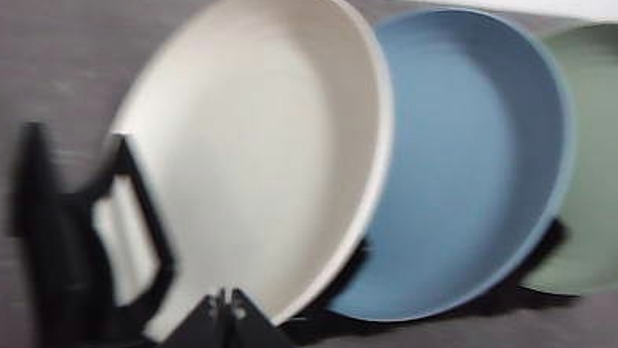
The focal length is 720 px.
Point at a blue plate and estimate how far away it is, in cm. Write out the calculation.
Location: (482, 151)
Edges: (437, 312), (487, 14)
Apparent size = √((487 - 437)² + (312 - 14)²) = 302 px
Physical size ≈ 18.1 cm
Depth = focal length × physical size / apparent size = 720 × 18.1 / 302 = 43.2 cm
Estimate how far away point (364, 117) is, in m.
0.346
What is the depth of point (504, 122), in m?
0.425
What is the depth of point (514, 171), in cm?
40.9
